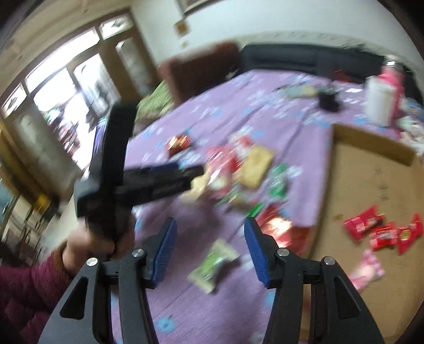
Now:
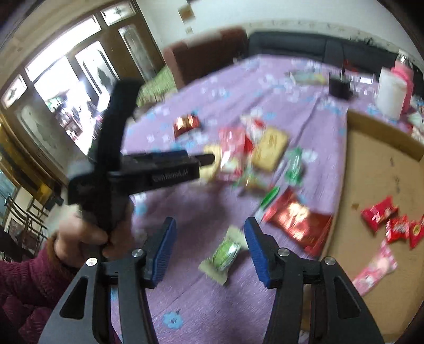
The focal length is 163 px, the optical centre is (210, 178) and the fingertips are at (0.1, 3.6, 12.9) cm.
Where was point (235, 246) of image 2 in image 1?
[222, 257]
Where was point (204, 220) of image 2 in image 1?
[195, 233]
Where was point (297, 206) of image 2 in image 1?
[280, 220]
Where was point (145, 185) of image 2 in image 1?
[146, 197]
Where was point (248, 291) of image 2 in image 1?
[234, 298]
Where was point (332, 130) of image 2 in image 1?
[318, 144]
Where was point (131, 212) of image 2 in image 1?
[133, 223]
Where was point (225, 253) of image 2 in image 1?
[212, 263]
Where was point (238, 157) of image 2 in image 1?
[225, 176]
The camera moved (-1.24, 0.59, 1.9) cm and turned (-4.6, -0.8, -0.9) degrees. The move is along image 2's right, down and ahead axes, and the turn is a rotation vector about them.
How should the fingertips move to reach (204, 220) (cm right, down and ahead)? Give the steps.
Match in image 1: (195, 233)
Lens distortion: small
Without the rotation = (195, 233) rotated by (4.6, 0.8, 0.9) degrees = (197, 219)
Shift in x = 197 − 204 = -7 px, too small to triangulate
Estimated depth ≈ 19.9 cm
Right of the camera ≈ -0.7 cm
Down from the camera ≈ 5.3 cm
From the fingertips = (right, down, depth) − fingertips = (-0.7, 5.3, 19.9) − (0.1, 3.6, 12.9) = (-0.8, 1.7, 7.0) cm
Between the fingers? no
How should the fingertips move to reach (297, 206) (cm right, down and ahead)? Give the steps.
Match in image 1: (280, 220)
Lens distortion: too large to triangulate
Estimated depth ≈ 15.3 cm
Right of the camera ≈ 9.2 cm
Down from the camera ≈ 3.0 cm
From the fingertips = (right, down, depth) − fingertips = (9.2, 3.0, 15.3) − (0.1, 3.6, 12.9) = (9.1, -0.6, 2.4) cm
Between the fingers? no
